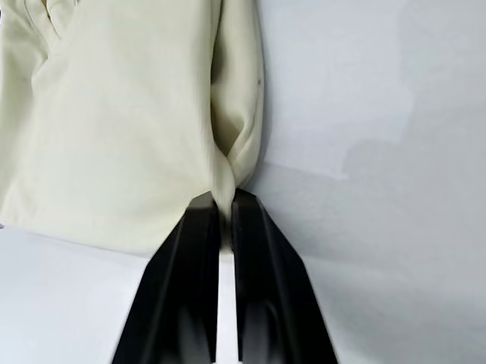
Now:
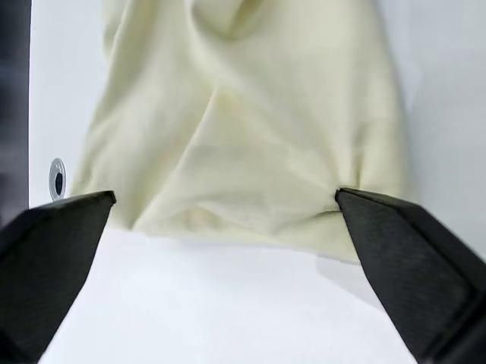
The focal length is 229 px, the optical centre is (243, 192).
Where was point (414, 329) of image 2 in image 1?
on the gripper
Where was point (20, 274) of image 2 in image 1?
on the gripper
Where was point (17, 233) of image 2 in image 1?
on the gripper
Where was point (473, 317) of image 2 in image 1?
on the gripper
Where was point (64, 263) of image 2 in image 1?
on the gripper
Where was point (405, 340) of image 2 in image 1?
on the gripper
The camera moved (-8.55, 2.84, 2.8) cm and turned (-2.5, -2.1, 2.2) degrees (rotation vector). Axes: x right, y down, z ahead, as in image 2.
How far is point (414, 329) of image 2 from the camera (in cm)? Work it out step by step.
In image 1: it moves with the camera, so can't triangulate
Estimated depth ≈ 5.7 cm
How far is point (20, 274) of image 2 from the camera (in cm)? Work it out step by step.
In image 1: it moves with the camera, so can't triangulate
Estimated depth ≈ 5.5 cm
